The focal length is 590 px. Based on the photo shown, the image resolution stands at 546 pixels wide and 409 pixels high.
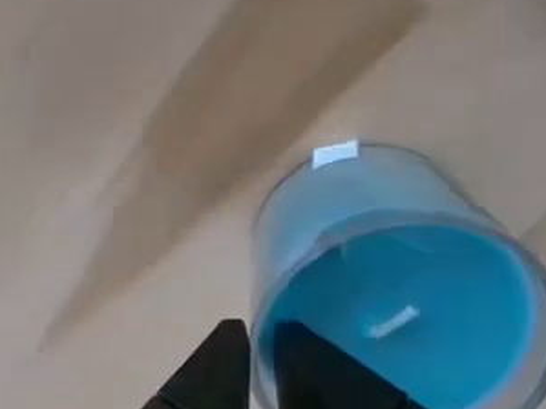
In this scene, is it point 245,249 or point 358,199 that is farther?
point 245,249

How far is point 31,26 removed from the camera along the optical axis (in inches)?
4.52

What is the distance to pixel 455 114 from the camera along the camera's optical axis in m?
0.126

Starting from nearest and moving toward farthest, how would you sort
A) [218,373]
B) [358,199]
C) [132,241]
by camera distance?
[218,373], [358,199], [132,241]

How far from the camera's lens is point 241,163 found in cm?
12.8

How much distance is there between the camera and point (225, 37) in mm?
118

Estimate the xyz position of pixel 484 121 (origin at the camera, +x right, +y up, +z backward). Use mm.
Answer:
(42, 16, -127)

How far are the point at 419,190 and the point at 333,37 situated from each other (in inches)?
1.35

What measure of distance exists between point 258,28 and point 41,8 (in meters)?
0.043

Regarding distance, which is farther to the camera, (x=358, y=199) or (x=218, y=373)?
(x=358, y=199)

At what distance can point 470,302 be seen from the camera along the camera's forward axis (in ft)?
0.357

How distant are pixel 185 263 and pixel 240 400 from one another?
0.067 m

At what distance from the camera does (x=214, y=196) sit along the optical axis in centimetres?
13.0

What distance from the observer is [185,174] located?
0.128 metres

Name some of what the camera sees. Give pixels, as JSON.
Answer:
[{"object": "glass jar", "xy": [409, 309]}]

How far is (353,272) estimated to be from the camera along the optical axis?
0.109 m

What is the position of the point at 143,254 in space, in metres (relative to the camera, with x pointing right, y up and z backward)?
(-0.030, -0.012, -0.135)

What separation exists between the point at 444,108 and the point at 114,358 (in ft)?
0.318
